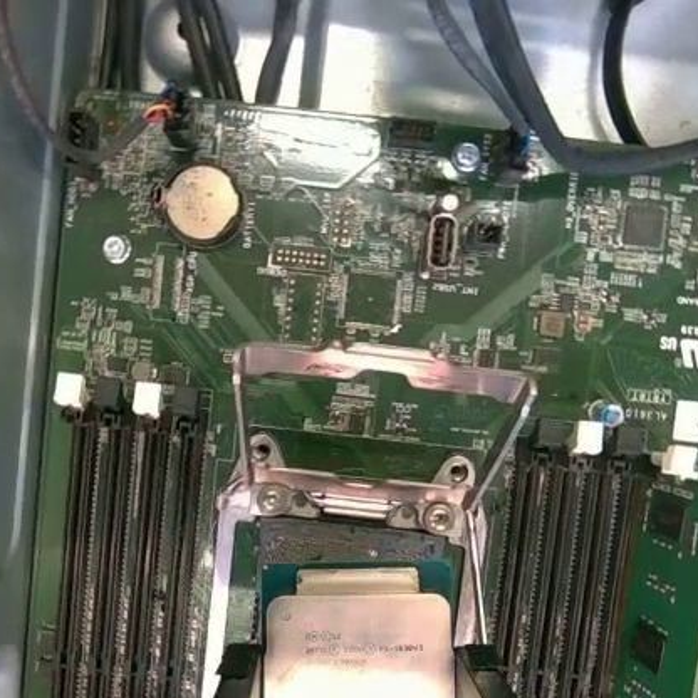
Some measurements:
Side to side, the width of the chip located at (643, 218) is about 0.5 inches.
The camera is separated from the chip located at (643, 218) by 7.3 inches.
